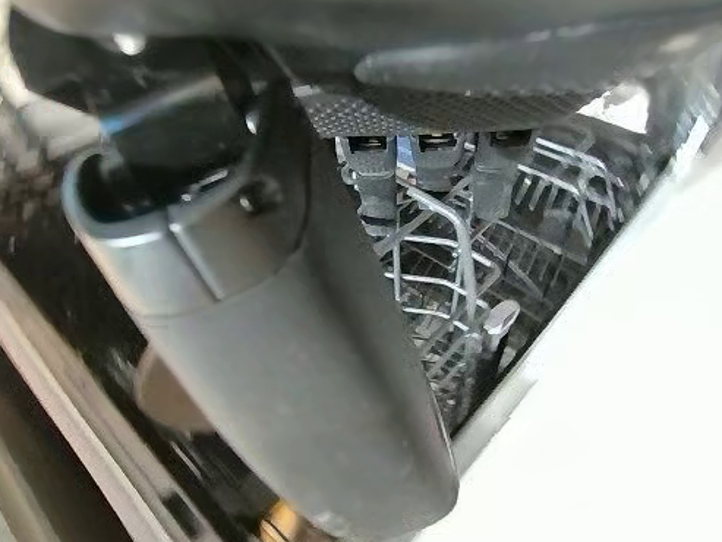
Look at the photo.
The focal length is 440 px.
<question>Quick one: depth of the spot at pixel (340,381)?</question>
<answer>The camera sees the spot at pixel (340,381) at a depth of 69mm.</answer>
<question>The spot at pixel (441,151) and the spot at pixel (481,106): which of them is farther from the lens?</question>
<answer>Of the spot at pixel (441,151) and the spot at pixel (481,106), the camera is farther from the spot at pixel (441,151).</answer>
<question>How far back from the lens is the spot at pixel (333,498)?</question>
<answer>The distance from the camera to the spot at pixel (333,498) is 83mm.</answer>
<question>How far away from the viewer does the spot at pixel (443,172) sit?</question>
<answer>The z-distance from the camera to the spot at pixel (443,172) is 161mm.</answer>
